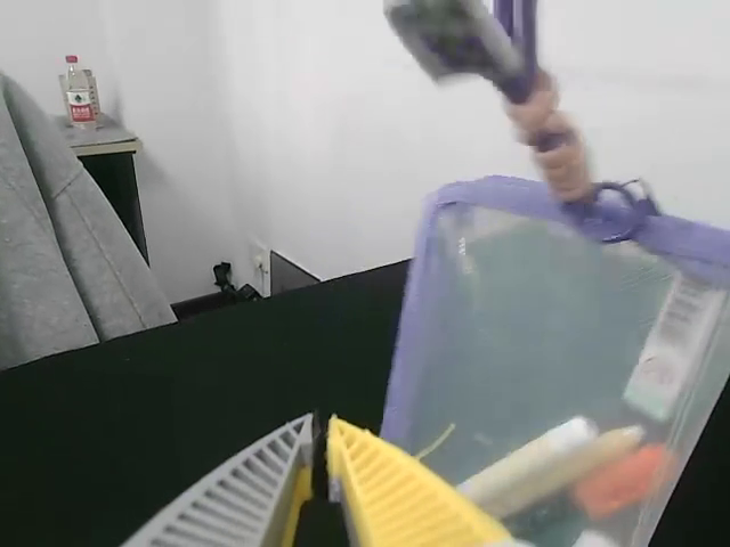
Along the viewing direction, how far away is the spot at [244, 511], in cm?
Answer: Estimated at 8.4 cm.
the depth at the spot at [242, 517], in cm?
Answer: It's roughly 8.3 cm from the lens.
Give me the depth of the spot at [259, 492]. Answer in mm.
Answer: Approximately 89 mm.
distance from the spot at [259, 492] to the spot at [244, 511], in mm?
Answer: It comes to 5 mm.
